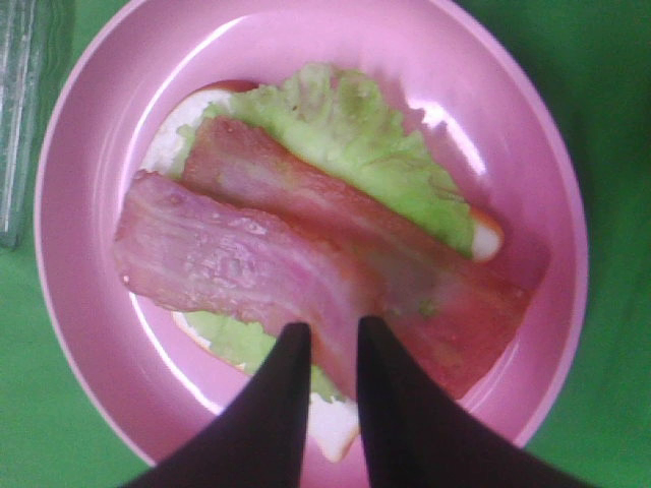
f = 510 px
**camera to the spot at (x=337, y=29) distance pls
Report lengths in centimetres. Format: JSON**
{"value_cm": 18.2}

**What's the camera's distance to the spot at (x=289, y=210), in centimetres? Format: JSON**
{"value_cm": 17.9}

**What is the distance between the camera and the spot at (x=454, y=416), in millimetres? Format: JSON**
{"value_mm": 77}

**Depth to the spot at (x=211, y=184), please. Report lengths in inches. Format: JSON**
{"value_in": 7.4}

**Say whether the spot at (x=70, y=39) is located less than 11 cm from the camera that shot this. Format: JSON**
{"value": false}

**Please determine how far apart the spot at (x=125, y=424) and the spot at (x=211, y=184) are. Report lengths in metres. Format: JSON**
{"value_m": 0.110}

